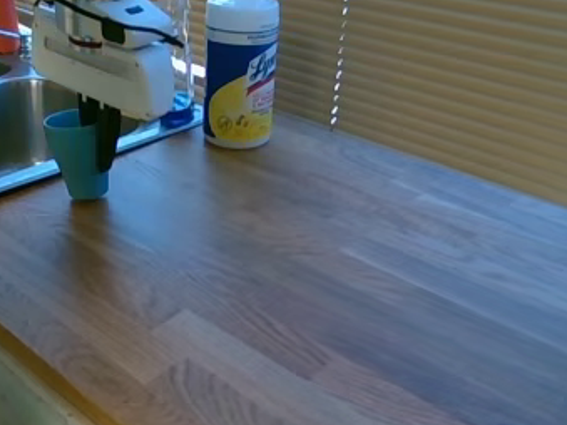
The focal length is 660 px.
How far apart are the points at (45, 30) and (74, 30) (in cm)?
8.3
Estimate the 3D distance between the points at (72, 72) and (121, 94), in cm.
7.8
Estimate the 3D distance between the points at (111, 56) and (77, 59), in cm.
5.7
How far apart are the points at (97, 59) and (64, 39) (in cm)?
5.2
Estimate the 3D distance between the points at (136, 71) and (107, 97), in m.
0.063
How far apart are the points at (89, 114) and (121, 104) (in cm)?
6.9
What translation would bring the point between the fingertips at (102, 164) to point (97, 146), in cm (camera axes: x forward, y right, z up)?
-2.6, -0.3, 1.9
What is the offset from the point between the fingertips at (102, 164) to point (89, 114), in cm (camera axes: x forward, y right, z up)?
-4.1, -1.0, 5.4
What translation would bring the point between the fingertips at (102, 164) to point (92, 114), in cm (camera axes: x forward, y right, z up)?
-4.5, -0.6, 5.3
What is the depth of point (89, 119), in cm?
77.8
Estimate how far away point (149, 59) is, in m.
0.668
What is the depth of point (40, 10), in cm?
76.3
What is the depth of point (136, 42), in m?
0.651
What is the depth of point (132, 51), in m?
0.664
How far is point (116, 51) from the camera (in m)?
0.675
